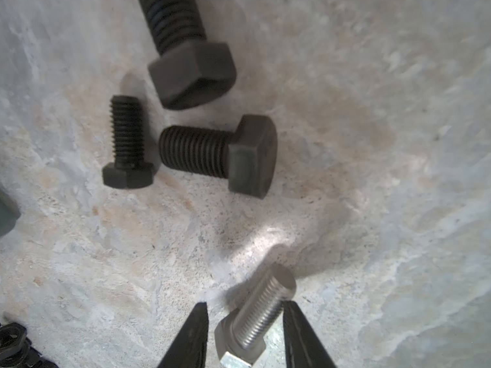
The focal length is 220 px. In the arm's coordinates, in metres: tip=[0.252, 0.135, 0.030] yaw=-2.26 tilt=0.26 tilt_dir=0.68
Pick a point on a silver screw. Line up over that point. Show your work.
Silver screw: pixel (258, 313)
Where the gripper would land: (244, 307)
Gap right in the image ≈ 0.007 m
Gap up in the image ≈ 0.001 m
Image right, in the arm's axes = (cos(yaw), sin(yaw)) = (cos(-2.26), sin(-2.26)) = (-0.636, -0.772)
Image up, in the arm's axes = (-sin(yaw), cos(yaw)) = (0.772, -0.636)
Move = gap right × image right + gap up × image up = 0.007 × (-0.636, -0.772) + 0.001 × (0.772, -0.636) = (-0.004, -0.006) m
Target = tip + move = (0.252, 0.135) + (-0.004, -0.006) = (0.248, 0.129) m
Length of the move = √((-0.004)² + (-0.006)²) = 0.007 m
Lined up before moving (within 0.02 m)? 0.007 < 0.02, so yes
